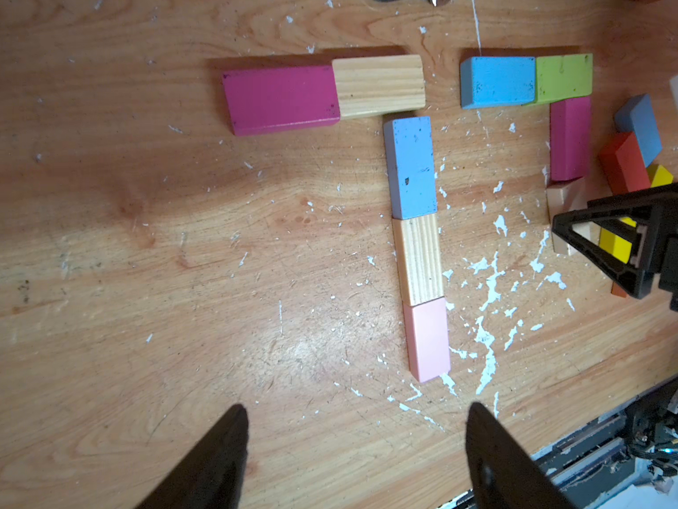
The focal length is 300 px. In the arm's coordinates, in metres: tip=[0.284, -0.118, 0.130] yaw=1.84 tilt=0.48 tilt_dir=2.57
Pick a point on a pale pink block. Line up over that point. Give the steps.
Pale pink block: pixel (427, 341)
Going straight down, the gripper lands at: (295, 306)
Error right in the picture ≈ 0.096 m
Error up in the picture ≈ -0.034 m
Picture right, in the arm's axes = (cos(yaw), sin(yaw)) = (cos(1.84), sin(1.84)) = (-0.266, 0.964)
Picture up, in the arm's axes = (-sin(yaw), cos(yaw)) = (-0.964, -0.266)
Move = error right × picture right + error up × picture up = 0.096 × (-0.266, 0.964) + (-0.034) × (-0.964, -0.266) = (0.007, 0.102) m
Goal = tip + move = (0.284, -0.118) + (0.007, 0.102) = (0.291, -0.016) m
Length of the move = √(0.007² + 0.102²) = 0.102 m
Lined up before moving (within 0.02 m)? 0.102 ≥ 0.02, so no
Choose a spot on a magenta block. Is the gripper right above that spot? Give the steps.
Magenta block: pixel (277, 98)
Going straight down, the gripper lands at: (295, 306)
Error right in the picture ≈ -0.009 m
Error up in the picture ≈ 0.117 m
Picture right, in the arm's axes = (cos(yaw), sin(yaw)) = (cos(1.84), sin(1.84)) = (-0.266, 0.964)
Picture up, in the arm's axes = (-sin(yaw), cos(yaw)) = (-0.964, -0.266)
Move = error right × picture right + error up × picture up = -0.009 × (-0.266, 0.964) + 0.117 × (-0.964, -0.266) = (-0.110, -0.040) m
Goal = tip + move = (0.284, -0.118) + (-0.110, -0.040) = (0.174, -0.158) m
Length of the move = √((-0.110)² + (-0.040)²) = 0.117 m
Lined up (within 0.02 m)? 0.117 ≥ 0.02, so no
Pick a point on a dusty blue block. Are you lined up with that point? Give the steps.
Dusty blue block: pixel (410, 155)
Going straight down, the gripper lands at: (295, 306)
Error right in the picture ≈ 0.074 m
Error up in the picture ≈ 0.092 m
Picture right, in the arm's axes = (cos(yaw), sin(yaw)) = (cos(1.84), sin(1.84)) = (-0.266, 0.964)
Picture up, in the arm's axes = (-sin(yaw), cos(yaw)) = (-0.964, -0.266)
Move = error right × picture right + error up × picture up = 0.074 × (-0.266, 0.964) + 0.092 × (-0.964, -0.266) = (-0.108, 0.047) m
Goal = tip + move = (0.284, -0.118) + (-0.108, 0.047) = (0.176, -0.071) m
Length of the move = √((-0.108)² + 0.047²) = 0.118 m
Lined up (within 0.02 m)? 0.118 ≥ 0.02, so no
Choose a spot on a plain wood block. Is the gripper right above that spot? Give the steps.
Plain wood block: pixel (380, 84)
Going straight down, the gripper lands at: (295, 306)
Error right in the picture ≈ 0.053 m
Error up in the picture ≈ 0.131 m
Picture right, in the arm's axes = (cos(yaw), sin(yaw)) = (cos(1.84), sin(1.84)) = (-0.266, 0.964)
Picture up, in the arm's axes = (-sin(yaw), cos(yaw)) = (-0.964, -0.266)
Move = error right × picture right + error up × picture up = 0.053 × (-0.266, 0.964) + 0.131 × (-0.964, -0.266) = (-0.140, 0.016) m
Goal = tip + move = (0.284, -0.118) + (-0.140, 0.016) = (0.144, -0.102) m
Length of the move = √((-0.140)² + 0.016²) = 0.141 m
Lined up (within 0.02 m)? 0.141 ≥ 0.02, so no
